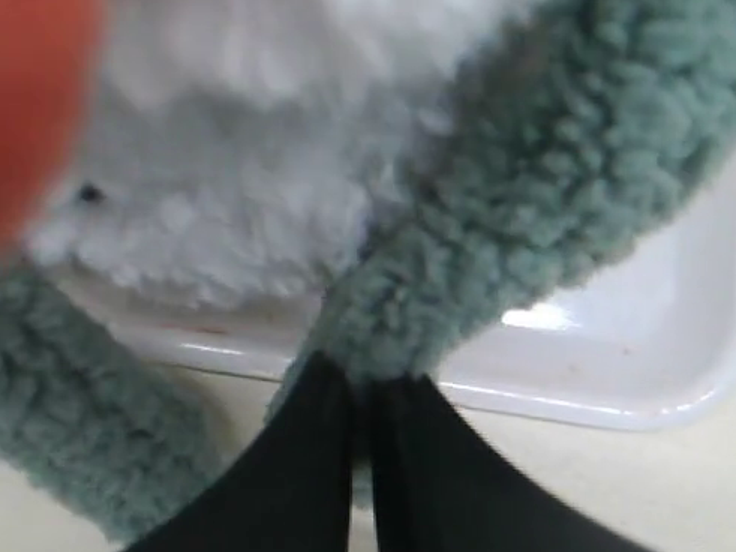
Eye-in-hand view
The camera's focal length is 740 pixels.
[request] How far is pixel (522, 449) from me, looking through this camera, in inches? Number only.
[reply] 7.3
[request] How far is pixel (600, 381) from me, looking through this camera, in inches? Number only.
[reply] 7.3
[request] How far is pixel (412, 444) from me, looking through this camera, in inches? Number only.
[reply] 3.4
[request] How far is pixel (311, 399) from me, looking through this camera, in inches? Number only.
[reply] 3.9
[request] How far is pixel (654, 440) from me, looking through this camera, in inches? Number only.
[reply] 7.4
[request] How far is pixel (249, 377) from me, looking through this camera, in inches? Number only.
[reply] 7.1
